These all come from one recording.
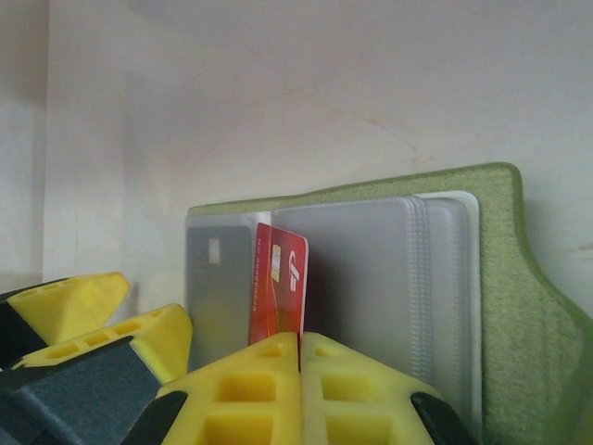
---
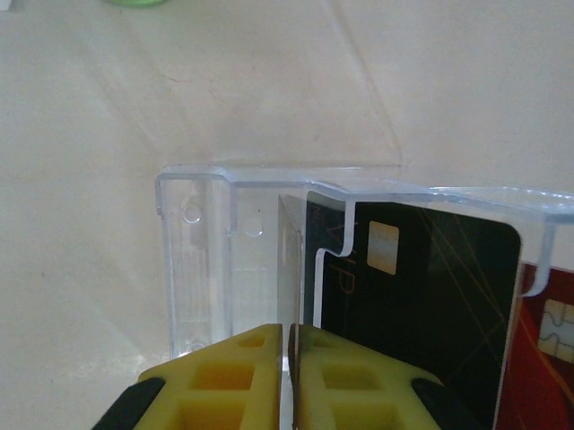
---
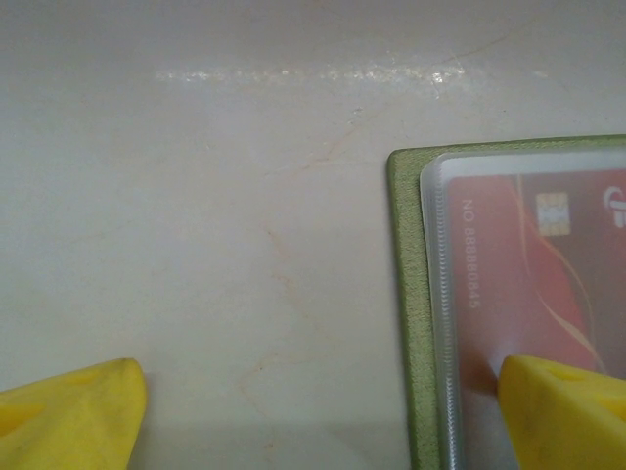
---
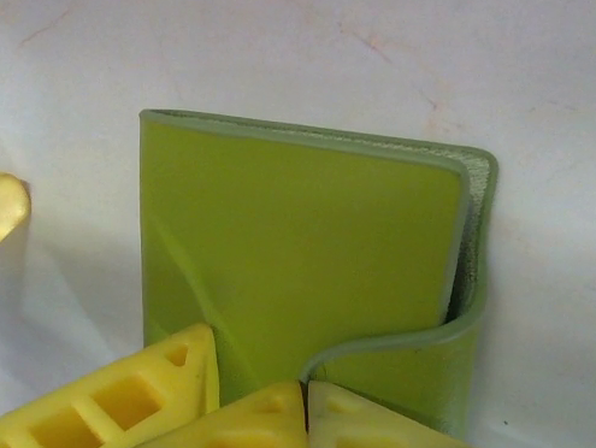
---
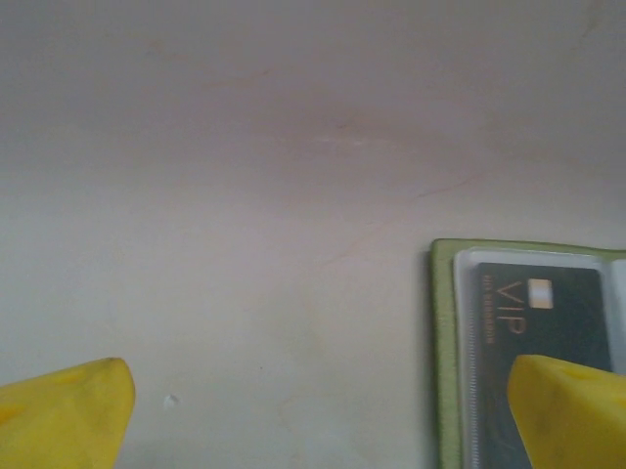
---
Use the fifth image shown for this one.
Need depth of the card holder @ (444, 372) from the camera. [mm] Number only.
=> 147
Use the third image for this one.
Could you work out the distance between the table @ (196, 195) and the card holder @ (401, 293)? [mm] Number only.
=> 63
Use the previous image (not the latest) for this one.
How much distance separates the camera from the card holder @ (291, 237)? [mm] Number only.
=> 93
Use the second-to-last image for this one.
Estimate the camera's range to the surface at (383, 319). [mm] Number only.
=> 87
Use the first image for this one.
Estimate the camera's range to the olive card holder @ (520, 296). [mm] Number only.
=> 80
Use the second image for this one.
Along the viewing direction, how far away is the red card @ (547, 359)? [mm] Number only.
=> 64
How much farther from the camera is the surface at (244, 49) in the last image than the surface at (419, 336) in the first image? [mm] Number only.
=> 83
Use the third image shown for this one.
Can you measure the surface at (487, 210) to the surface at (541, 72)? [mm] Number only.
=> 50
